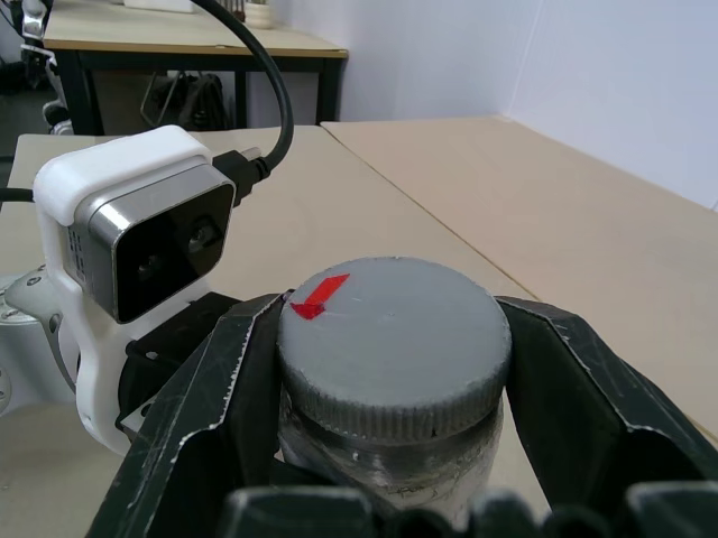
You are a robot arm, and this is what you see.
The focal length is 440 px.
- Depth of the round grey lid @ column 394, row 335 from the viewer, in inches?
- Approximately 3.3 in.
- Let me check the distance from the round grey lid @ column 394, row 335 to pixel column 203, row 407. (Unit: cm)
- Approximately 3.7 cm.
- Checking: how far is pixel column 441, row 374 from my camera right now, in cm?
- Approximately 7.6 cm.
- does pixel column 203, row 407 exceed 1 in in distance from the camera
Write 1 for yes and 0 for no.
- 1
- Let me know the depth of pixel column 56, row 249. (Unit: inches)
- Approximately 4.6 in.
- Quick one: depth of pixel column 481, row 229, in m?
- Approximately 0.464 m.
